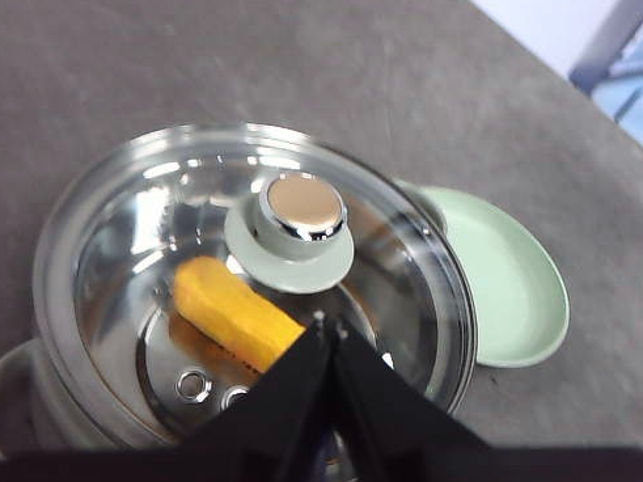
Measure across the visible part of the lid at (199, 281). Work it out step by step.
True span ~ 23.9 cm
Endpoints: (35, 302), (450, 251)
Span in pixels = sqrt((450 - 35)**2 + (302 - 251)**2) = 418 px
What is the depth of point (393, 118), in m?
0.727
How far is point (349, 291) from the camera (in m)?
0.421
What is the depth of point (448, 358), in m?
0.331
